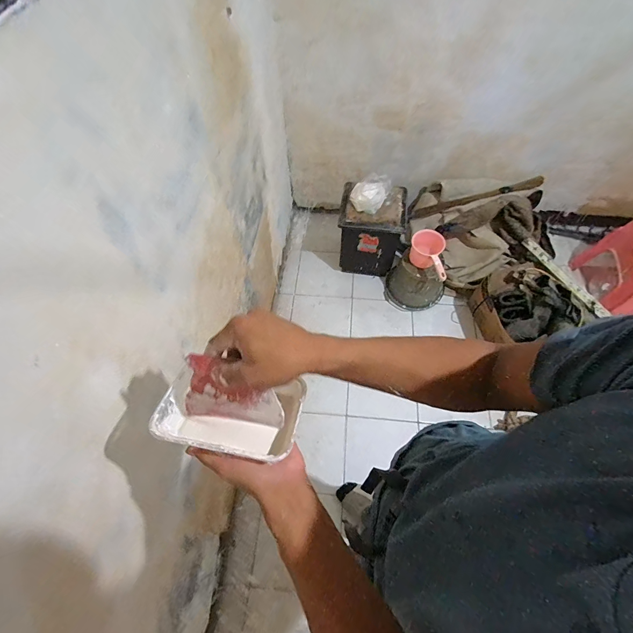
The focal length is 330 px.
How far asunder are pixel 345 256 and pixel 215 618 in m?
1.421

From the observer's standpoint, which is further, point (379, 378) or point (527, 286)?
point (527, 286)

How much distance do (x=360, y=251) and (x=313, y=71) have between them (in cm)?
75.1

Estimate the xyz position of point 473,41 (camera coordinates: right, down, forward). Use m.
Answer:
(0.526, -0.922, 1.101)

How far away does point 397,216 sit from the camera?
1402 millimetres

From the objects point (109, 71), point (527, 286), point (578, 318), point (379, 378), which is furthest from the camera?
point (527, 286)

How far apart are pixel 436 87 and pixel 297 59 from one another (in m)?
0.558

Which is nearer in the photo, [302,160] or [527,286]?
[527,286]

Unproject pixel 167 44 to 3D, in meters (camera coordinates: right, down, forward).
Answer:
(-0.263, -0.479, 0.580)

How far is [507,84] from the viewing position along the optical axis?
1245 millimetres

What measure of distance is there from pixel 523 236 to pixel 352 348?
1416 mm

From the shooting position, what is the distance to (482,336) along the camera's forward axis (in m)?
1.441

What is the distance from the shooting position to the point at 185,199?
2.188ft

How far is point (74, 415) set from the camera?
42.1 centimetres

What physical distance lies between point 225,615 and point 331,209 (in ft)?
5.914

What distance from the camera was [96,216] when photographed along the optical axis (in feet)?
1.428

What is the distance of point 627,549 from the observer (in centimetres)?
29.7

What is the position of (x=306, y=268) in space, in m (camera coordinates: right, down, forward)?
(-0.053, -0.257, 1.758)

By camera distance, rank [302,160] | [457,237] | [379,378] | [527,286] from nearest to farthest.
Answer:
[379,378] → [527,286] → [457,237] → [302,160]

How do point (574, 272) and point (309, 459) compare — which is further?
point (574, 272)

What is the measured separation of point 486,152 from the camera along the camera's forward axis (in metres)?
1.493

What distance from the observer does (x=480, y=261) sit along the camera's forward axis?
1515mm

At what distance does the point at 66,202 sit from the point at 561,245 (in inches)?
81.26
